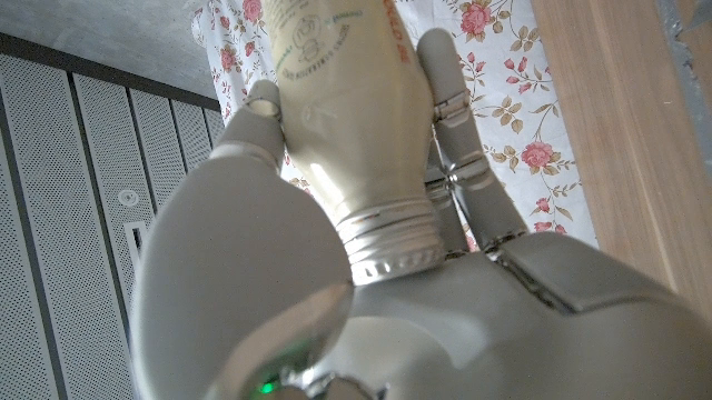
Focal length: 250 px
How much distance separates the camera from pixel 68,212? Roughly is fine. 95 centimetres
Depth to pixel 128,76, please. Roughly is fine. 125 centimetres
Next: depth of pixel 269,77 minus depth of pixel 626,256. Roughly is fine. 37 centimetres
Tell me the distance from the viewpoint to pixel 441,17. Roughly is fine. 54 centimetres
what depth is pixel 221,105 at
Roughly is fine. 84 centimetres
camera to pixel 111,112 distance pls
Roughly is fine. 115 centimetres
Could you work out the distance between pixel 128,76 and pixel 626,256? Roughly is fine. 190 centimetres
